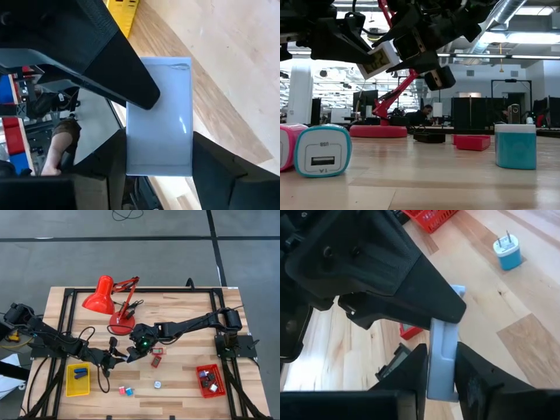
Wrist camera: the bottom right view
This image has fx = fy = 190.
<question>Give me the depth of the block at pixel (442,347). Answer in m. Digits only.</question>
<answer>0.095</answer>
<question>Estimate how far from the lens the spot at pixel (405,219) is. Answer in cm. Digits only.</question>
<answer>53.8</answer>
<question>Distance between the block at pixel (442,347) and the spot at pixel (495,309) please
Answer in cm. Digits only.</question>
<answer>17.3</answer>
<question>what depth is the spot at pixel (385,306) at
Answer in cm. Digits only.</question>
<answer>14.1</answer>
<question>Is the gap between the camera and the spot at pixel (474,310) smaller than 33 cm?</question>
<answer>Yes.</answer>
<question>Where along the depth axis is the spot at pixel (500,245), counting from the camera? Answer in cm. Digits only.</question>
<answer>24.8</answer>
